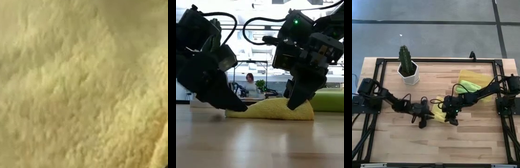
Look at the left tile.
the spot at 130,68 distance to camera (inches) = 5
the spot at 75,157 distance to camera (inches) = 5
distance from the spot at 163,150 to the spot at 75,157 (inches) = 1
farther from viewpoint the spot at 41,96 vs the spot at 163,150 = spot at 41,96
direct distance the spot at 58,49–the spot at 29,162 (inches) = 2
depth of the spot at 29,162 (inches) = 5
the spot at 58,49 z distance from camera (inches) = 6
